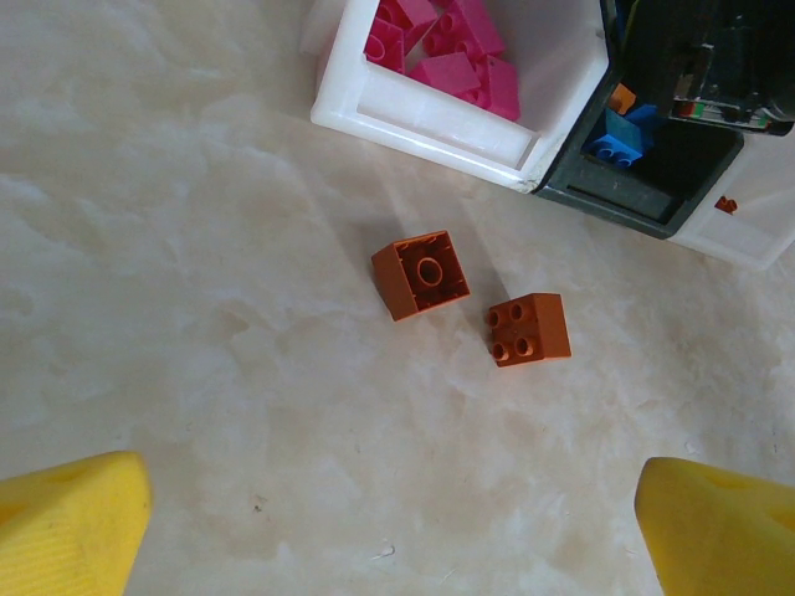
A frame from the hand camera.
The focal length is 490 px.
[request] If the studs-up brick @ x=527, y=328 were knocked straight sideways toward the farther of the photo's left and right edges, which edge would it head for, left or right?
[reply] left
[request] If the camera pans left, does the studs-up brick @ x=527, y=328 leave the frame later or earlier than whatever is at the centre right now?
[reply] earlier
